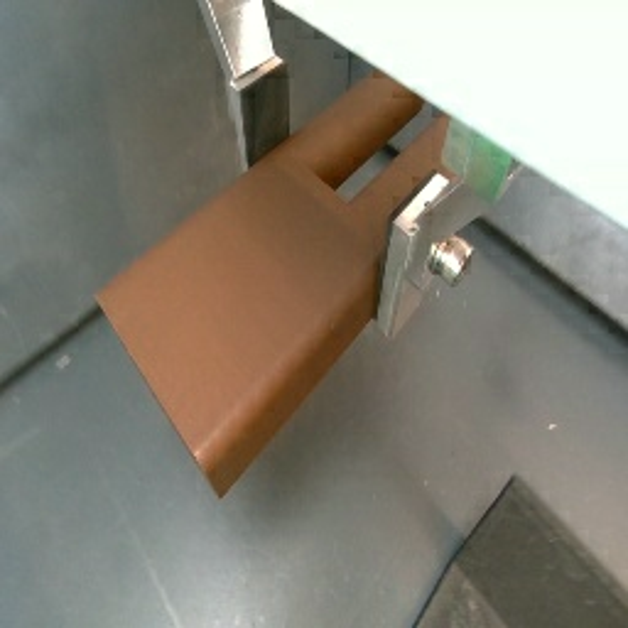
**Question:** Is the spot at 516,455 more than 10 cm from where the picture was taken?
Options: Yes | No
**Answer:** Yes

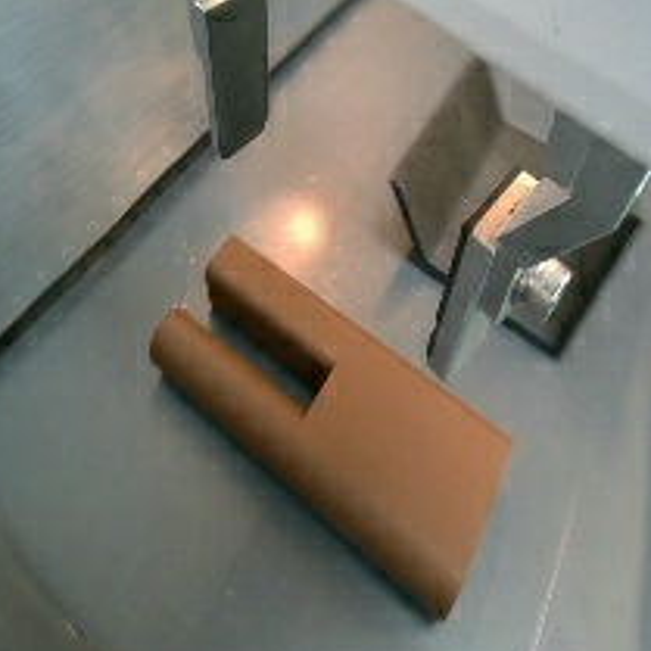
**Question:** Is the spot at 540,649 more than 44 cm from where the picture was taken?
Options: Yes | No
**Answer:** No

